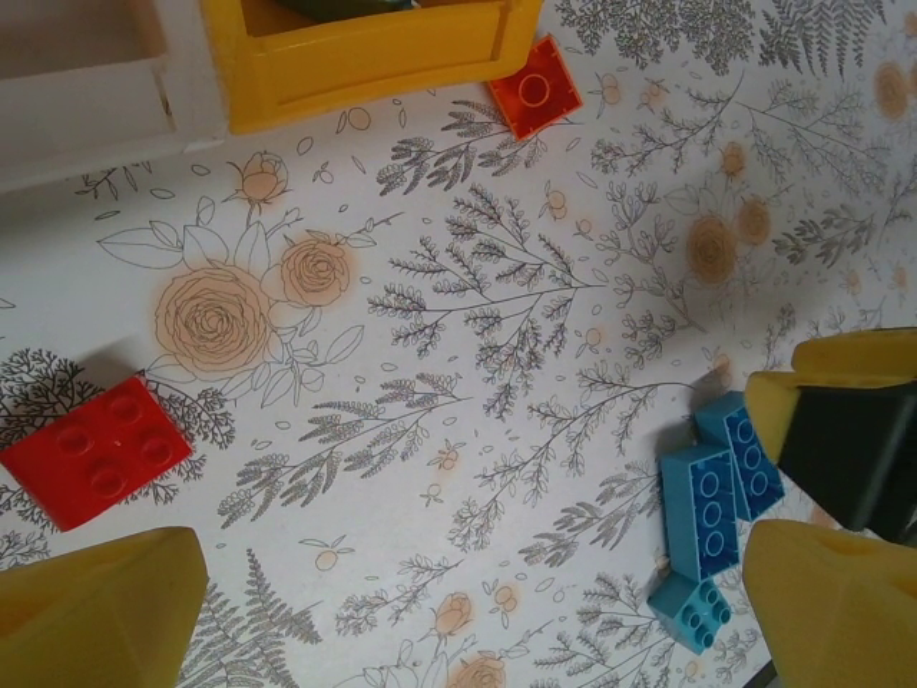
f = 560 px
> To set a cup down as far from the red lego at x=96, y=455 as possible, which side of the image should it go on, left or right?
right
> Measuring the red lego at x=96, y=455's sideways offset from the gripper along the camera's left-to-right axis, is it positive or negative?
negative
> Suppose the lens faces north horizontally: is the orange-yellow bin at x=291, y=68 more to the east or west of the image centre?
west
